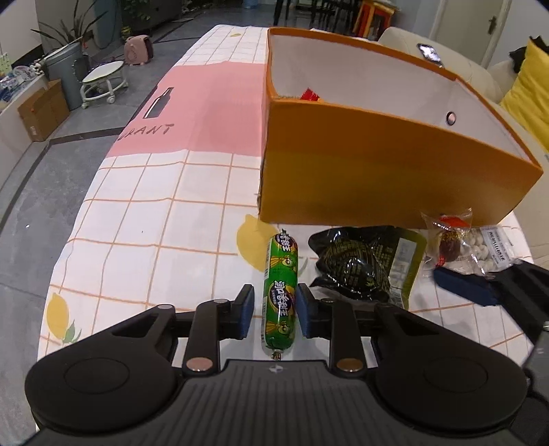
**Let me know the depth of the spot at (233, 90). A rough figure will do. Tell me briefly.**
Its depth is about 349 millimetres.

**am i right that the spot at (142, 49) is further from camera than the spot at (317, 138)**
yes

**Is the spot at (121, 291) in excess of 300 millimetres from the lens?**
no

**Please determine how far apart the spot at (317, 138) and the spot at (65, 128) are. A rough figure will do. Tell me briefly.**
1468 millimetres

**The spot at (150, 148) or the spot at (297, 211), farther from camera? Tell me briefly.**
The spot at (150, 148) lies farther out.

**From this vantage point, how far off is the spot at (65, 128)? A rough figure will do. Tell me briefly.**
Approximately 936 millimetres.

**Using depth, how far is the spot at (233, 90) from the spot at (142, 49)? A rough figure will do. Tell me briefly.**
I'd say 1670 millimetres.

